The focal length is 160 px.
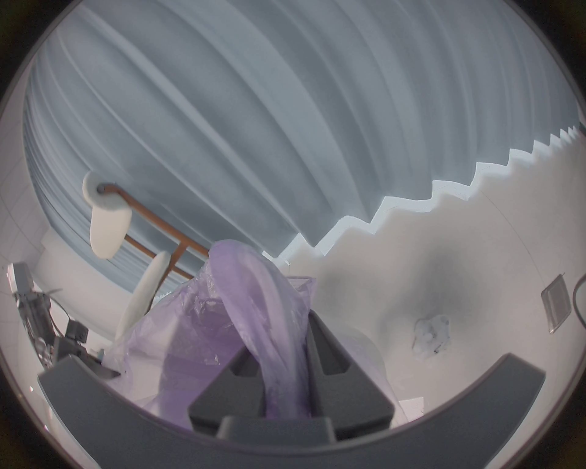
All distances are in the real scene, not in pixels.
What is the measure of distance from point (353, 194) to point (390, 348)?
43.2 centimetres

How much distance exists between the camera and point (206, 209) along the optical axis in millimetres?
610

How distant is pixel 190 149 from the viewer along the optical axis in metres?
0.408

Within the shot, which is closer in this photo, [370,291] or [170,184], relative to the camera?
[370,291]

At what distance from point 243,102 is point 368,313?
2.121ft

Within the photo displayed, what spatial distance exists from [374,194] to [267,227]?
41.8 cm

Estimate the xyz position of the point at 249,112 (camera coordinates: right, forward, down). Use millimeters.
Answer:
(-110, 339, -319)

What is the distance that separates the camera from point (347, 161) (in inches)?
14.71

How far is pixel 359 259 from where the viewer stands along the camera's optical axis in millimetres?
497

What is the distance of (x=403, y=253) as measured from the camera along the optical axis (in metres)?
0.412

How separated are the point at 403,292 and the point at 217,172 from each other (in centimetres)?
66.5

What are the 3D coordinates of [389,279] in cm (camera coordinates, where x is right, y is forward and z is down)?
(27.6, 39.6, 12.5)

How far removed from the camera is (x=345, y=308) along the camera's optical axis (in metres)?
0.429

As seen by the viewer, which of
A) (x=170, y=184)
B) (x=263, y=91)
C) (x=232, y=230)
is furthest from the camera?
(x=232, y=230)

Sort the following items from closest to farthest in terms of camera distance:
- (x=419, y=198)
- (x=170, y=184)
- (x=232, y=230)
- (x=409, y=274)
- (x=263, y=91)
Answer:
(x=263, y=91), (x=409, y=274), (x=419, y=198), (x=170, y=184), (x=232, y=230)

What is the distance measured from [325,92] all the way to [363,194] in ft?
0.977

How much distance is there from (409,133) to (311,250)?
20.83 inches

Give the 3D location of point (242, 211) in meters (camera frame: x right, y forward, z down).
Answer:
(-0.184, 0.565, -0.089)

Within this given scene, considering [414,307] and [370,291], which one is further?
[370,291]

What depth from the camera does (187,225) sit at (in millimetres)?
587

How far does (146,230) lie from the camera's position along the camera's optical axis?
644 millimetres

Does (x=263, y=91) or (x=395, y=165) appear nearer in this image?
(x=263, y=91)

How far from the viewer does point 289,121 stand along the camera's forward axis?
0.367 meters
